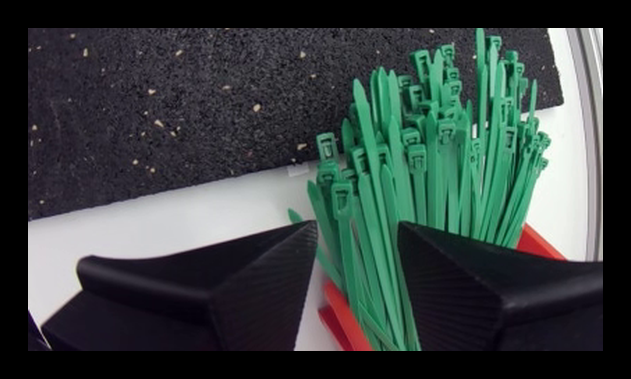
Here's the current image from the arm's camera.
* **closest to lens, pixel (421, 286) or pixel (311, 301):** pixel (421, 286)
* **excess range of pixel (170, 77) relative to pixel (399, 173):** 45 millimetres
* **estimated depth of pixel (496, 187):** 158 millimetres
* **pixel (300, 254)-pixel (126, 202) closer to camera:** pixel (300, 254)
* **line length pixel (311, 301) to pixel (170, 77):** 185 millimetres
